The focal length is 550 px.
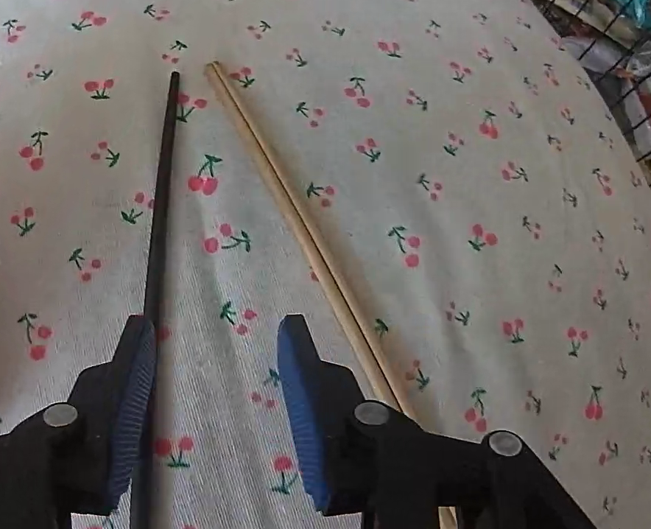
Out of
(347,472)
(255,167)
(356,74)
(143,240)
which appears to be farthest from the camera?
(356,74)

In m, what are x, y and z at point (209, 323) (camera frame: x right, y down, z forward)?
(-0.041, 0.022, 0.160)

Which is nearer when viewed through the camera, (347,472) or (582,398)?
(347,472)

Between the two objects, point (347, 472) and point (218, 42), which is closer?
point (347, 472)

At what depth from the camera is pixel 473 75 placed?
235 millimetres

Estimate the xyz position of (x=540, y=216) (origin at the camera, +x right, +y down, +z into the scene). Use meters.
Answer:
(0.114, -0.021, 0.218)

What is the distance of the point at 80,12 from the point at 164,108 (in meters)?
0.078

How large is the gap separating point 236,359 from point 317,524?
0.072 metres

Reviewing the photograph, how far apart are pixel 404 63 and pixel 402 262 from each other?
110 millimetres

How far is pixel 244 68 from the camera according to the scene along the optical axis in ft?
0.638

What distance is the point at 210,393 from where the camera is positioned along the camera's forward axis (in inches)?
6.03

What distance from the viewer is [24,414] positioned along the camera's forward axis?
0.131m

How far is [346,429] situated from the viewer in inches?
2.93

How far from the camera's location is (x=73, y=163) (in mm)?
160

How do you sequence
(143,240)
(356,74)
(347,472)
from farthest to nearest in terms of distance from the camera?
(356,74) > (143,240) > (347,472)

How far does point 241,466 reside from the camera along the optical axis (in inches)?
5.87

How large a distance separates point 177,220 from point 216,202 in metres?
0.017

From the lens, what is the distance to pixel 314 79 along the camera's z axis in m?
0.204

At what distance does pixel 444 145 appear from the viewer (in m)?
0.213

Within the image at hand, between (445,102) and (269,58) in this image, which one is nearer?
(269,58)

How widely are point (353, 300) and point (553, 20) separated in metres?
0.427

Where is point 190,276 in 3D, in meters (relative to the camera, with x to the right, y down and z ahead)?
(-0.050, 0.005, 0.163)

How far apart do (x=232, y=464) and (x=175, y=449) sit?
2.1cm
